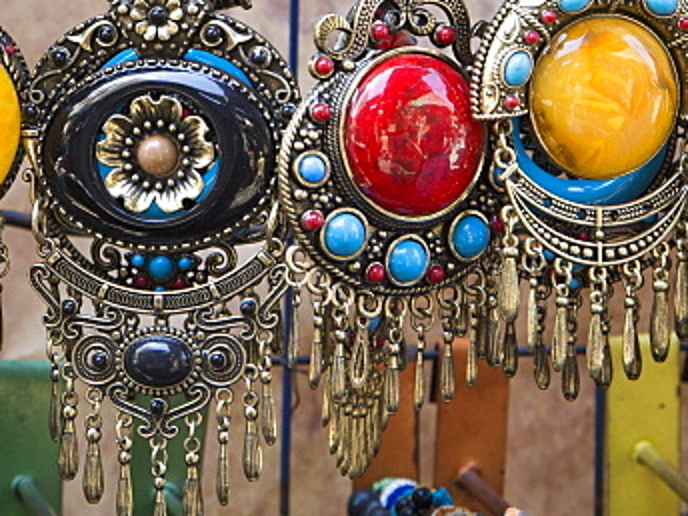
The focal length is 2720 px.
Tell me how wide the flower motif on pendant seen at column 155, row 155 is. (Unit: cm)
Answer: About 2.1 centimeters.
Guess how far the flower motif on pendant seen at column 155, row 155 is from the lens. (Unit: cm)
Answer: About 49.6 centimeters.
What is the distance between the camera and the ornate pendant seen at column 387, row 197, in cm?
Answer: About 49.7 centimeters.
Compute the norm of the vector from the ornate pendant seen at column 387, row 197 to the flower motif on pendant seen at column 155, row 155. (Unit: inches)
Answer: About 1.7 inches.
